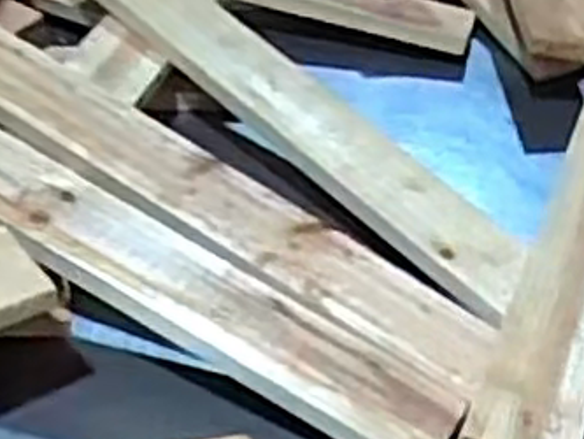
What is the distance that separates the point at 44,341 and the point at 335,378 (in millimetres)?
176

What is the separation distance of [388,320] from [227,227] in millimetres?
110

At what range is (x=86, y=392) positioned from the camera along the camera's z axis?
2.222ft

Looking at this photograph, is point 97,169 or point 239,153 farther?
point 239,153

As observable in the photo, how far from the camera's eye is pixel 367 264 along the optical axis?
0.706 meters

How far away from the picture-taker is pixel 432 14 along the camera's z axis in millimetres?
957

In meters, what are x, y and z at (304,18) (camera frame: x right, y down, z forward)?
(0.010, -0.157, 0.938)

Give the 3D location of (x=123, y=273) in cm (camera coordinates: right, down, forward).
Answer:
(-9.2, 2.9, 65.6)

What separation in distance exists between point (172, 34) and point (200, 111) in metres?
0.062

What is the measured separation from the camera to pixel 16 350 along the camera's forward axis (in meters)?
0.686

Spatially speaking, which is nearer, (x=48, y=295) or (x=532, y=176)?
(x=48, y=295)

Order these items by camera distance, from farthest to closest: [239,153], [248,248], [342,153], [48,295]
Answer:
[239,153], [342,153], [248,248], [48,295]

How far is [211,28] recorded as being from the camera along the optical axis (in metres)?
0.850

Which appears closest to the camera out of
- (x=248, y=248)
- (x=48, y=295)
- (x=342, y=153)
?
(x=48, y=295)

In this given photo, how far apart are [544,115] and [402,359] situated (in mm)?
318

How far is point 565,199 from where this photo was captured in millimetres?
779

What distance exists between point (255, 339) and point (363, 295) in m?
0.079

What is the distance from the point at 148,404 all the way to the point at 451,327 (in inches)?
7.02

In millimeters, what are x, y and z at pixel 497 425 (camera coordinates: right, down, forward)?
(104, 104, 596)

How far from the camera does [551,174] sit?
816mm

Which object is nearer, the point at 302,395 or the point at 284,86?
the point at 302,395

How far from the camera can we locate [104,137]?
73.7 cm

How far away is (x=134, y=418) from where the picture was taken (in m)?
0.668
